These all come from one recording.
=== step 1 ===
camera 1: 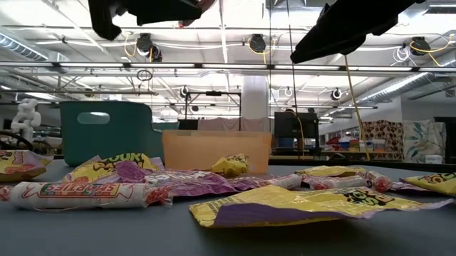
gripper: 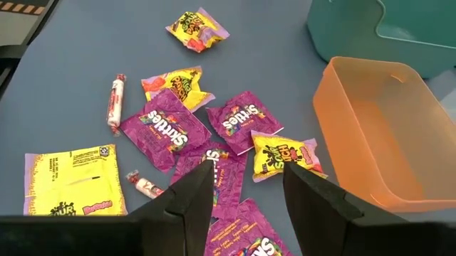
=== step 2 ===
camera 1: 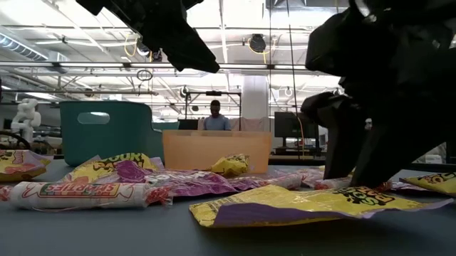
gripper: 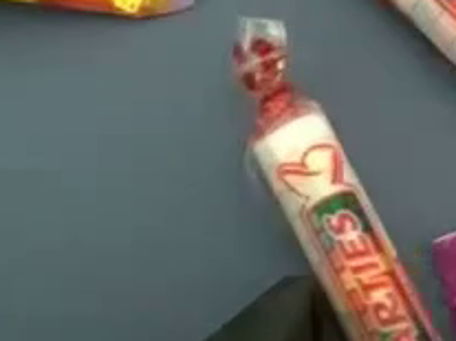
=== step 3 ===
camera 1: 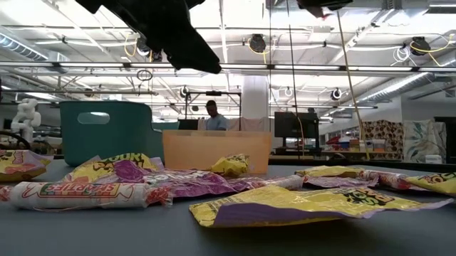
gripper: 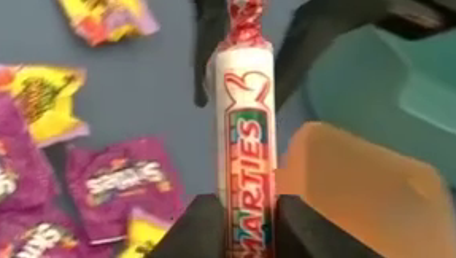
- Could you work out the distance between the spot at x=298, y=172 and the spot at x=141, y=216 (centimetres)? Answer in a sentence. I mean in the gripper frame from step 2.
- The 3D distance between the spot at x=298, y=172 and the spot at x=141, y=216 comes to 2.6 centimetres.
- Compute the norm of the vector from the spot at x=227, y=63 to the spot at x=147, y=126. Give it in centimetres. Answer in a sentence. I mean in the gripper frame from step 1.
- As the crow flies, the spot at x=227, y=63 to the spot at x=147, y=126 is 15.9 centimetres.
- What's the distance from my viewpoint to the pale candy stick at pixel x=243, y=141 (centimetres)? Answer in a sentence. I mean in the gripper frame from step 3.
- The pale candy stick at pixel x=243, y=141 sits 10.1 centimetres from the camera.
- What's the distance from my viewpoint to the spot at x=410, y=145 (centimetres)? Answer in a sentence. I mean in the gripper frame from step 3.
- The spot at x=410, y=145 lies at roughly 45.1 centimetres from the camera.
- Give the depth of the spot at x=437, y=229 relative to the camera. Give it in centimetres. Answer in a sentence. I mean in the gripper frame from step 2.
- Seen from the camera, the spot at x=437, y=229 lies at a depth of 10.5 centimetres.
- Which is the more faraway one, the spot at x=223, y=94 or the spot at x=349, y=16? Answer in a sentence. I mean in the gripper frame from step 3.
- From the camera's viewpoint, the farther of the spot at x=223, y=94 and the spot at x=349, y=16 is the spot at x=349, y=16.
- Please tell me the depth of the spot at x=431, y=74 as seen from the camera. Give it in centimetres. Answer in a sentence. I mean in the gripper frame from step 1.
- The range from the camera to the spot at x=431, y=74 is 39.8 centimetres.
